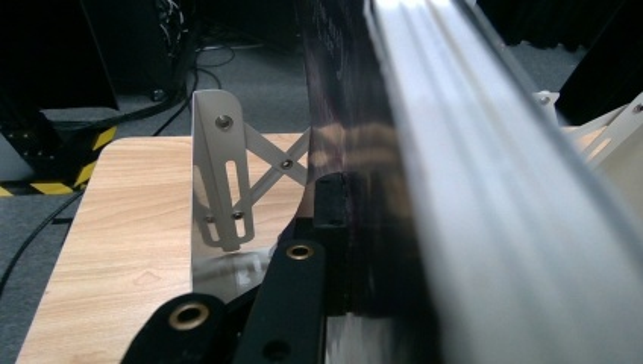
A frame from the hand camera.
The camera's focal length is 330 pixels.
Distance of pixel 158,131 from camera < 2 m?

Yes

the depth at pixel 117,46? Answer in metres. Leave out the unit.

1.23

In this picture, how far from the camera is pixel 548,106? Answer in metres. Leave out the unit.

0.24

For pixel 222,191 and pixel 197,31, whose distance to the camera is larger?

pixel 197,31

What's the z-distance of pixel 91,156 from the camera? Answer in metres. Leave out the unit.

1.13

